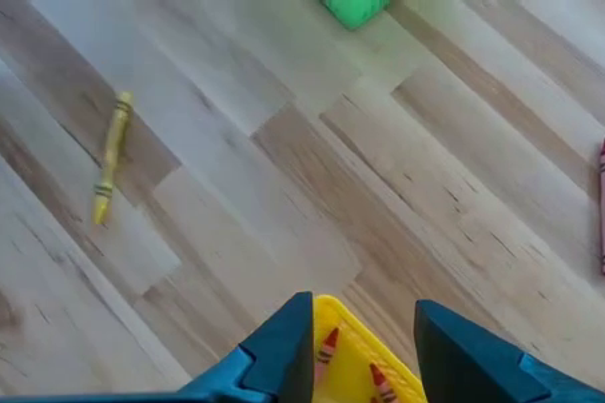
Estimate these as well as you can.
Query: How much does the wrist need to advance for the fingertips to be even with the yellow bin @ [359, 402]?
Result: 0.117 metres.
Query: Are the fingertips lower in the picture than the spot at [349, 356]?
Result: No.
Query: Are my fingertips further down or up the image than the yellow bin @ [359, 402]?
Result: Up.
